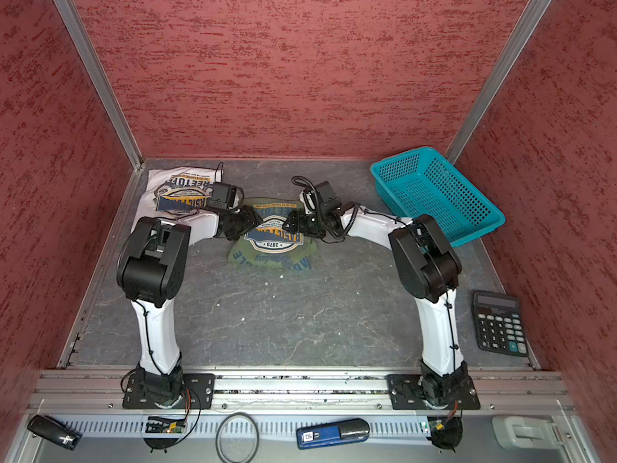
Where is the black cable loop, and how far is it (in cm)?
(231, 414), 72.0 cm
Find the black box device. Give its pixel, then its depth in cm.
(43, 427), 68.4 cm
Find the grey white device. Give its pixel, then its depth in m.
(509, 430), 0.674 m
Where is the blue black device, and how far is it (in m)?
(346, 430), 0.661 m
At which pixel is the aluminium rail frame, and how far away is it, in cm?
(54, 392), 76.5 cm
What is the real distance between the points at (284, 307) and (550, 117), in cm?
83.7
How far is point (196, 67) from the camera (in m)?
0.98
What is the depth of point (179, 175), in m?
1.13
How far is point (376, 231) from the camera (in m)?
0.66
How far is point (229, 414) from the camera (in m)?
0.72
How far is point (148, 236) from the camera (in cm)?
55.7
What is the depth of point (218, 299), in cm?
89.6
